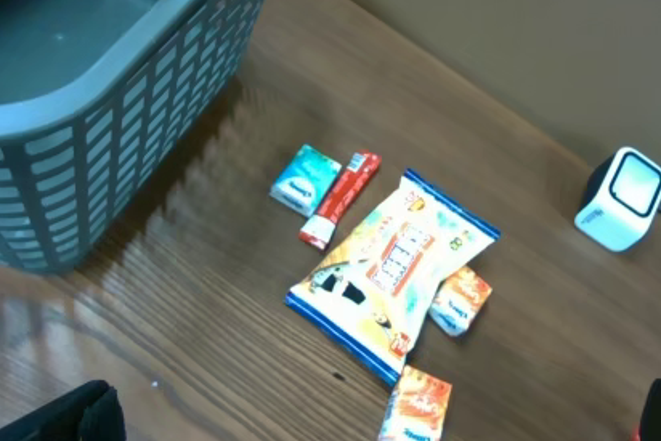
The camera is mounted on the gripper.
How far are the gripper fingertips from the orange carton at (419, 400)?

The fingertips are 42.9cm from the orange carton at (419, 400).

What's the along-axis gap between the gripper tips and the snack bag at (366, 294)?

I'd say 38.0cm.

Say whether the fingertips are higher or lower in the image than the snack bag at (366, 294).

In the image, the fingertips appear lower than the snack bag at (366, 294).

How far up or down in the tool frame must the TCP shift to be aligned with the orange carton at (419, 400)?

The up/down offset of the orange carton at (419, 400) from the tool axis, in the tool frame, is 30.0cm down.

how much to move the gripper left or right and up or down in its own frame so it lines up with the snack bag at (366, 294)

Aligning the claw with the snack bag at (366, 294) in the gripper's own frame takes 1.6cm to the left and 22.9cm down.

